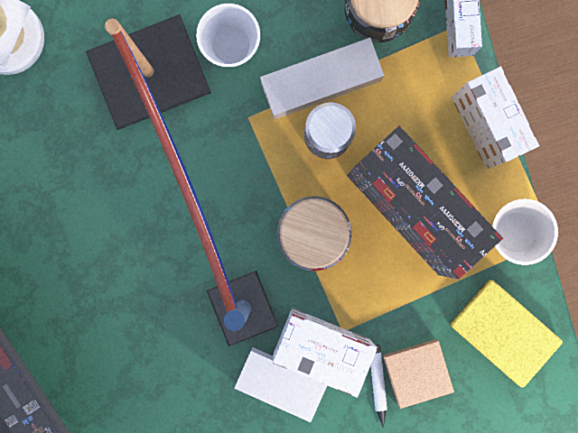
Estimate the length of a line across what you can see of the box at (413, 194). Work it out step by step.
Real size ~ 15.2 cm
Edges: (372, 149), (476, 262)
Apparent size = sqrt((476 - 372)**2 + (262 - 149)**2) = 154 px
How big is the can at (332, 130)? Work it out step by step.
Real size ~ 5.3 cm
Edges: (304, 130), (355, 130)
Apparent size = 355 - 304 = 51 px
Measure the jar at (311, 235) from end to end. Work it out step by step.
Real size ~ 7.8 cm
Edges: (288, 259), (340, 207)
Apparent size = sqrt((340 - 288)**2 + (259 - 207)**2) = 74 px
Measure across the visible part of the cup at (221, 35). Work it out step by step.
Real size ~ 6.7 cm
Edges: (197, 35), (259, 35)
Apparent size = 259 - 197 = 62 px
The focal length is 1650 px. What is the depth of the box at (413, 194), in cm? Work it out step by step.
Distance = focal length * real size / apparent size = 1650 * 15.2 / 154 = 162.9 cm
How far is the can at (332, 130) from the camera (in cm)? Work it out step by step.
Distance = focal length * real size / apparent size = 1650 * 5.3 / 51 = 171.5 cm
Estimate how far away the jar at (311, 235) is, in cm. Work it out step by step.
Distance = focal length * real size / apparent size = 1650 * 7.8 / 74 = 173.9 cm
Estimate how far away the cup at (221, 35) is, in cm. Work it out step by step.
Distance = focal length * real size / apparent size = 1650 * 6.7 / 62 = 178.3 cm
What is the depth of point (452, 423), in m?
1.859
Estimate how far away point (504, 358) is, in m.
1.831
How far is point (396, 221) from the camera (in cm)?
174.5
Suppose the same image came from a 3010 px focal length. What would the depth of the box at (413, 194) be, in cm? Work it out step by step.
Distance = focal length * real size / apparent size = 3010 * 15.2 / 154 = 297.1 cm
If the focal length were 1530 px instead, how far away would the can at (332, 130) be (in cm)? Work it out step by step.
Distance = focal length * real size / apparent size = 1530 * 5.3 / 51 = 159.0 cm
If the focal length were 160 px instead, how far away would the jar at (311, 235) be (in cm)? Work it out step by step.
Distance = focal length * real size / apparent size = 160 * 7.8 / 74 = 16.9 cm
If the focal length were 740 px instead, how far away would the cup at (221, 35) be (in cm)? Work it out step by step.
Distance = focal length * real size / apparent size = 740 * 6.7 / 62 = 80.0 cm
